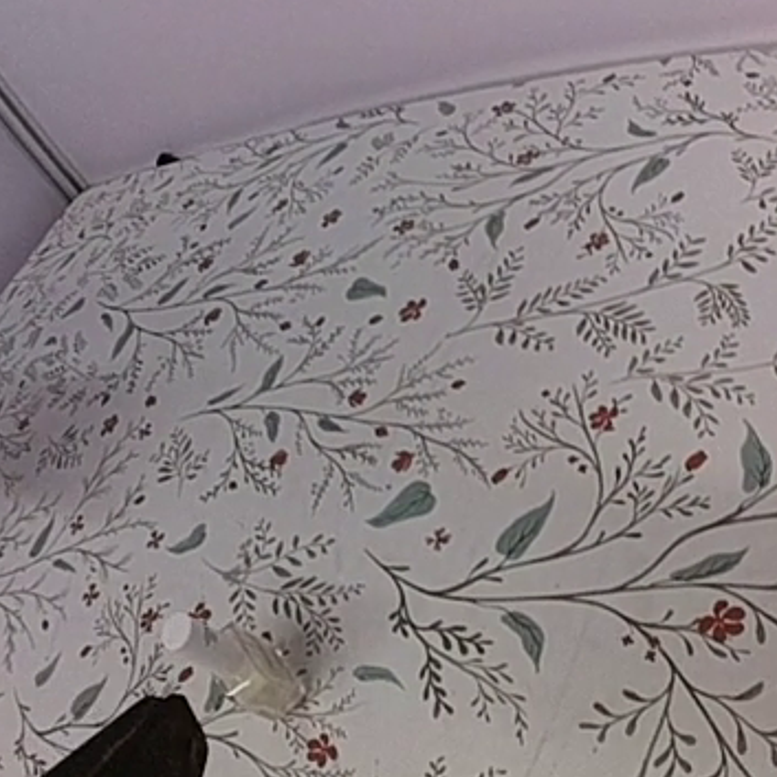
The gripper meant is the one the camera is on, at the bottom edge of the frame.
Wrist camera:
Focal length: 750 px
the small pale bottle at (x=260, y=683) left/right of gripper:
Left.
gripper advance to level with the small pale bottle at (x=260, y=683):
125 millimeters.
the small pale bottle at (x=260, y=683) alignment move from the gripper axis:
Left 91 millimeters, down 141 millimeters.
